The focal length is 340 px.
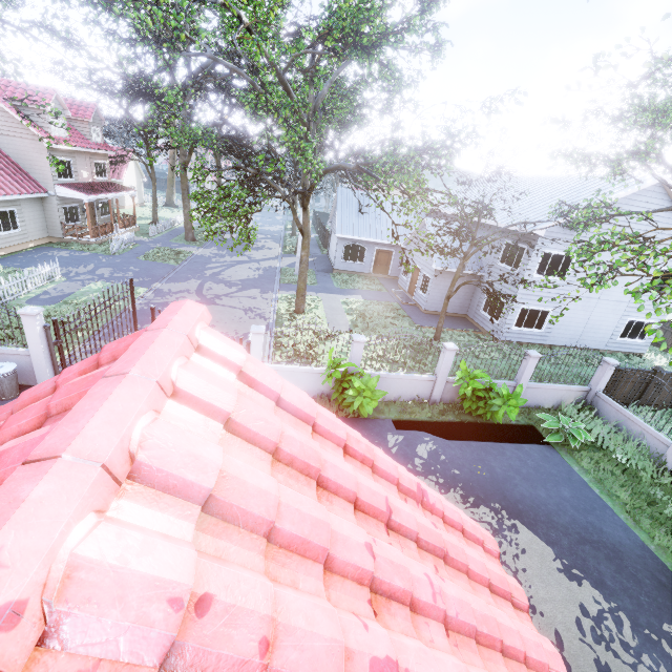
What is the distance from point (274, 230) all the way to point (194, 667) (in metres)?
47.2

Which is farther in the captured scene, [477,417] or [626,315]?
[626,315]

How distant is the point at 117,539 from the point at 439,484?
9.50 metres

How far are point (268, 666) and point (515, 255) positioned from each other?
2023cm

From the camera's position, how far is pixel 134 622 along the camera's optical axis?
1.02m

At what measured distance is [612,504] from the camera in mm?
9648

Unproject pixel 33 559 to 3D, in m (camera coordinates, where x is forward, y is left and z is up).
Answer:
(0.94, 0.84, -0.62)

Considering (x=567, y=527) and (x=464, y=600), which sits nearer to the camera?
(x=464, y=600)

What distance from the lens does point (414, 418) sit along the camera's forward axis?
1180 centimetres

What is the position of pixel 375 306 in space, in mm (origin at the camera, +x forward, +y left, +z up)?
(21172, -2481, 1886)

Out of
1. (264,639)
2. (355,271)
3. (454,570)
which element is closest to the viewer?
(264,639)

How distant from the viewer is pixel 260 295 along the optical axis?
68.8 feet

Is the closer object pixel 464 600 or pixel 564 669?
pixel 464 600

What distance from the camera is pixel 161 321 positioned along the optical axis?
7.66 feet

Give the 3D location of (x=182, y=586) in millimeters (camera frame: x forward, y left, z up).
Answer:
(1151, 527, -858)

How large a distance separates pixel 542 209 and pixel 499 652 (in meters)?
20.5

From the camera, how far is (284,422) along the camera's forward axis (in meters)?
2.56

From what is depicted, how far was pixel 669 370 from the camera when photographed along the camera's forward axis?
1878 centimetres

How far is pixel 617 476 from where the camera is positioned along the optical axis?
34.4 ft

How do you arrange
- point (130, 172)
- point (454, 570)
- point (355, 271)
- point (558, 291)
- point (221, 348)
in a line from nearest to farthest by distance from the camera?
1. point (221, 348)
2. point (454, 570)
3. point (558, 291)
4. point (355, 271)
5. point (130, 172)

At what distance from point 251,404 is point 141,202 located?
2084 inches

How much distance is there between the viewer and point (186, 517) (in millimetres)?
1436

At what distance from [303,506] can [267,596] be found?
570 millimetres
